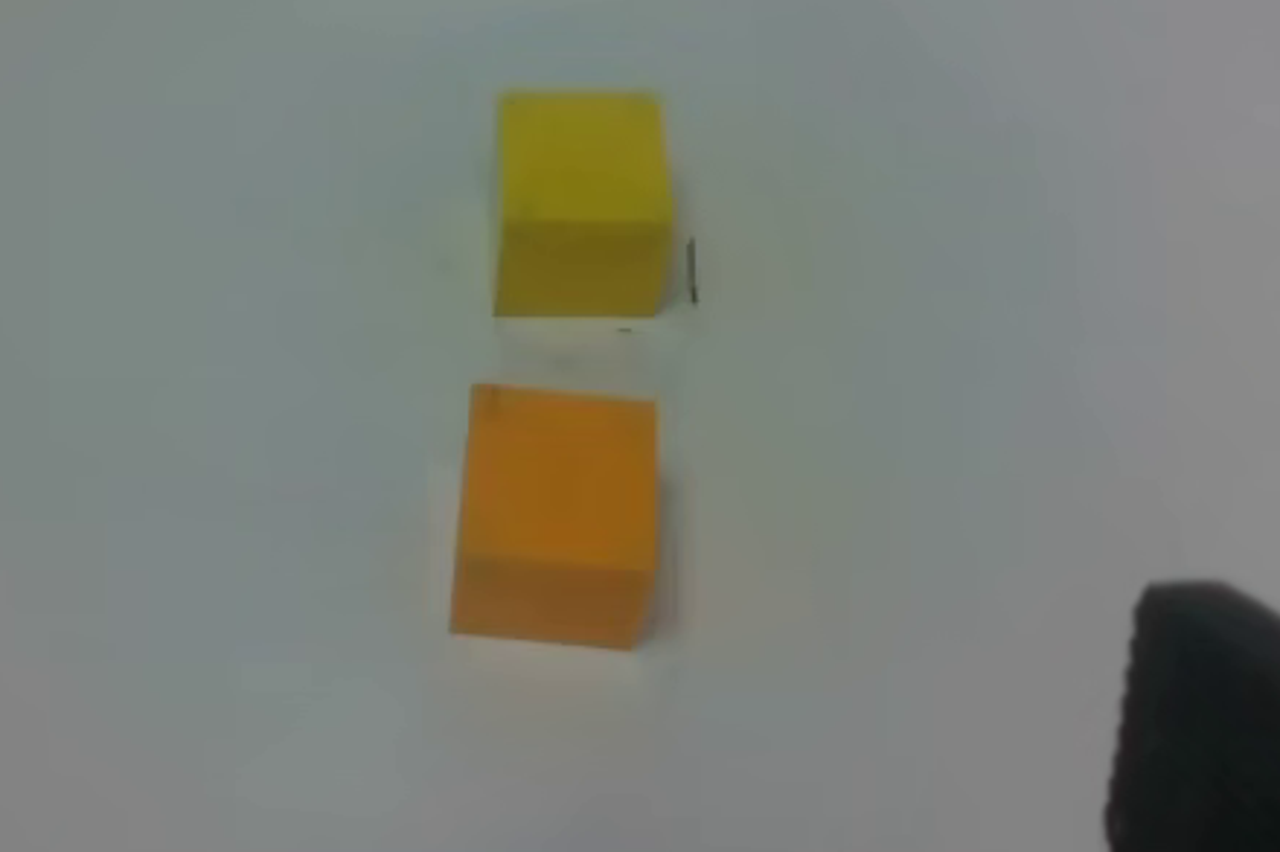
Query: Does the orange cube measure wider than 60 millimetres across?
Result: no
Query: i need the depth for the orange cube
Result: 356 millimetres
